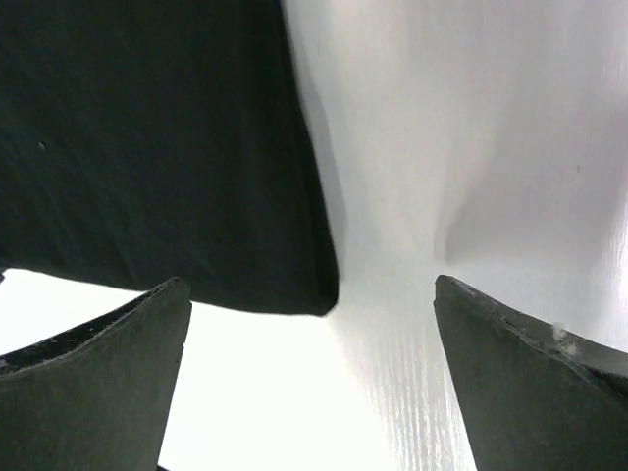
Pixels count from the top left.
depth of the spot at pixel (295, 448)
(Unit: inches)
The spot at pixel (295, 448) appears at a camera distance of 10.0 inches.
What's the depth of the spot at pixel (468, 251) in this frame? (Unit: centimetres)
The z-distance from the camera to the spot at pixel (468, 251) is 15.0 centimetres.
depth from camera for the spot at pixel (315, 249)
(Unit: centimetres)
The spot at pixel (315, 249) sits 18.1 centimetres from the camera.
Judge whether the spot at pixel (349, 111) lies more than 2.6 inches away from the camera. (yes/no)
yes
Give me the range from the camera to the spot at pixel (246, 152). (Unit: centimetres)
From the lens, the spot at pixel (246, 152) is about 17.8 centimetres away.
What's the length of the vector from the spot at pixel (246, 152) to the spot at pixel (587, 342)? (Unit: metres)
The estimated distance from the spot at pixel (587, 342) to the spot at pixel (246, 152) is 0.137 metres.
